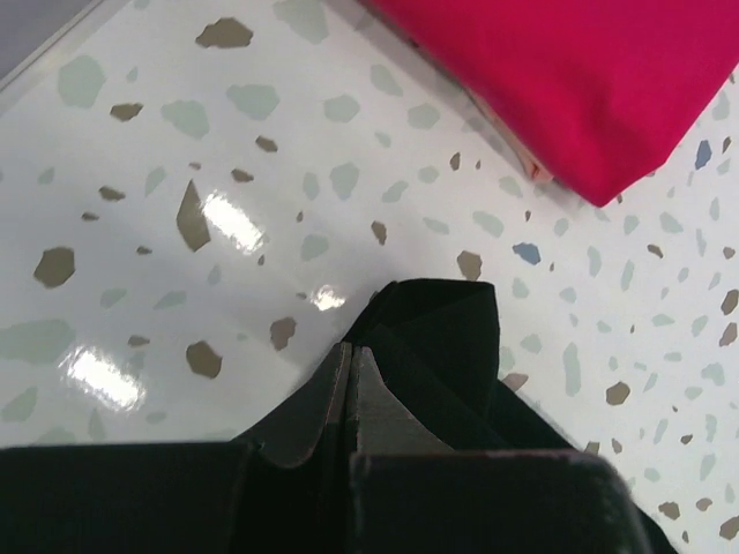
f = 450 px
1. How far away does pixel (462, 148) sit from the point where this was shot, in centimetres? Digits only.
25.1
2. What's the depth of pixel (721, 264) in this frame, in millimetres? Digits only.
306
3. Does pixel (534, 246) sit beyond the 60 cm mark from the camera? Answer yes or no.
No
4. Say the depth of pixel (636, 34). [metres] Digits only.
0.213
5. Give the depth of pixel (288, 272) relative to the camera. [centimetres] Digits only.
22.5
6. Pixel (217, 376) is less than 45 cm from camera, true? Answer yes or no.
Yes
